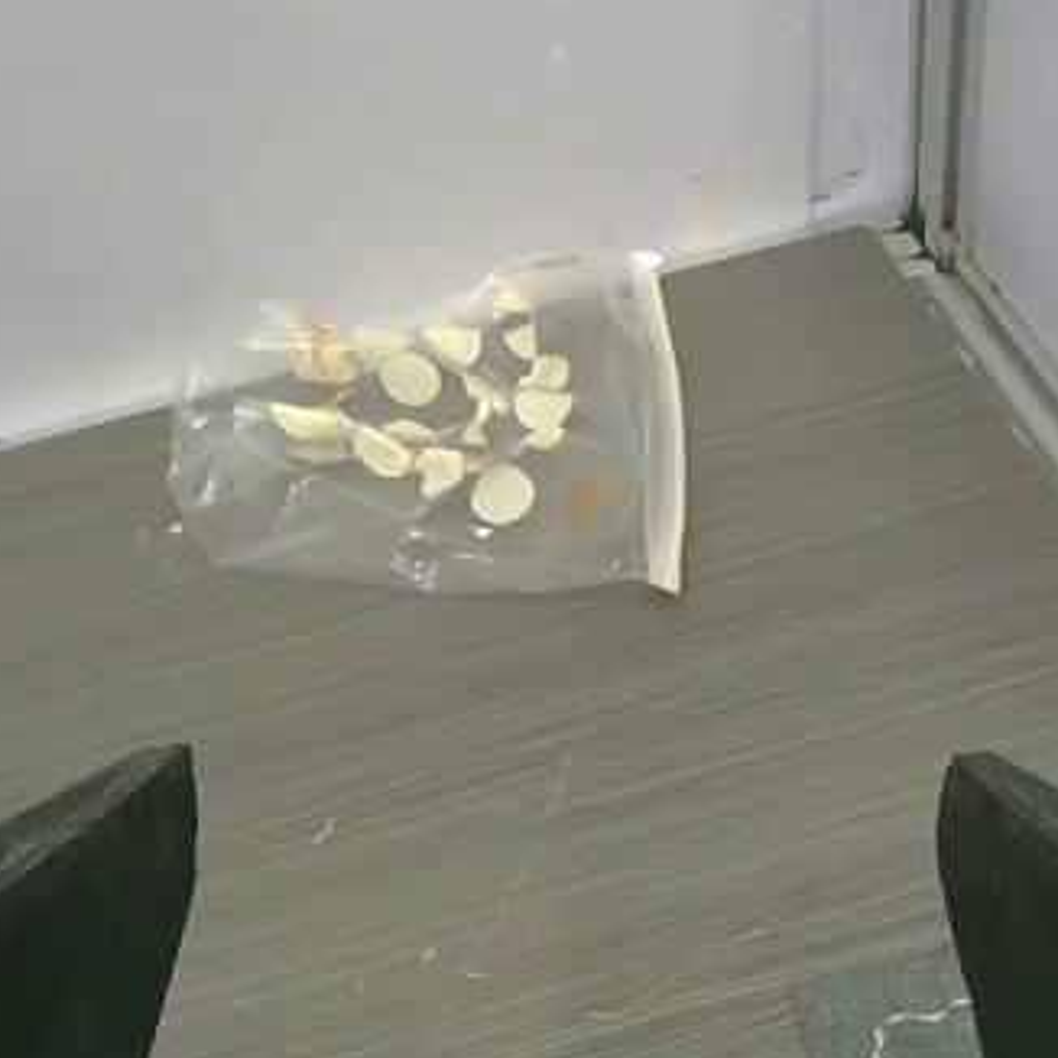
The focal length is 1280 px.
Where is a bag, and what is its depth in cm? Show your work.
Pixel: (491, 446)
Edge pixels: (176, 423), (679, 423)
Size in the image = 679 - 176 = 503 px
True size ~ 25.1 cm
Distance = focal length * true size / size in the image = 1280 * 25.1 / 503 = 63.9 cm
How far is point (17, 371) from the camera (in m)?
0.70
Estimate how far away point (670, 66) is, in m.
0.65
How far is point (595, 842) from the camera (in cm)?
46.9
